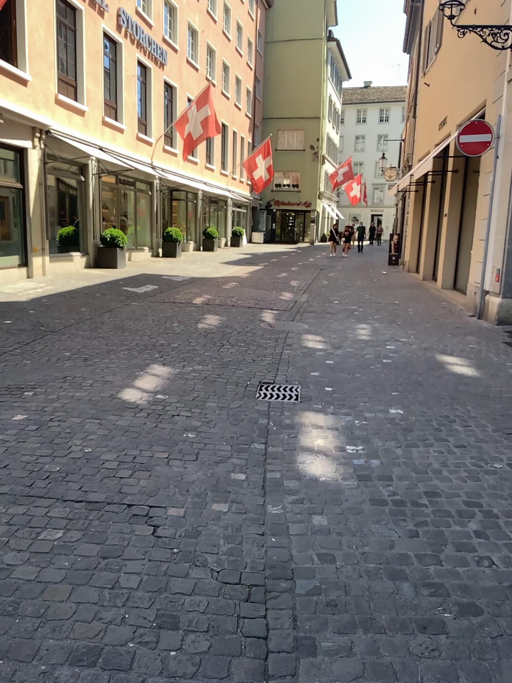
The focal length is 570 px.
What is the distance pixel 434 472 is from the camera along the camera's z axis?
3297 millimetres

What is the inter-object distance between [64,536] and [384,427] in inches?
94.0

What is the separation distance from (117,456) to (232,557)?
49.9 inches

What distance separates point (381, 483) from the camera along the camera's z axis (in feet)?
10.4

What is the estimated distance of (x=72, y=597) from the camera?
2090 millimetres

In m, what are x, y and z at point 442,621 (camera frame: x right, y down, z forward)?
(0.66, 1.01, 2.03)

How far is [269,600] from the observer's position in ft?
7.02

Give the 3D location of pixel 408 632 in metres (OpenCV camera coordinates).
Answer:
(0.52, 1.02, 1.98)

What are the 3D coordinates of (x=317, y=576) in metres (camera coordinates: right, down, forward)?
(0.24, 0.96, 2.30)

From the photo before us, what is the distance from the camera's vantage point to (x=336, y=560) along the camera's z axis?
7.89 ft

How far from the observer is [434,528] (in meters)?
2.66

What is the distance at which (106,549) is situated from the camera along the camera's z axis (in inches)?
94.8

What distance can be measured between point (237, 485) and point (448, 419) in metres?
1.93

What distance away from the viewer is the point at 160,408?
14.3ft

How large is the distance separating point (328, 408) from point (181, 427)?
4.01 ft

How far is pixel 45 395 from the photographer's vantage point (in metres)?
4.46

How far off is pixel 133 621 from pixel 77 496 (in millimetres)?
1027

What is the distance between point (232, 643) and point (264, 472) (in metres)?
1.42
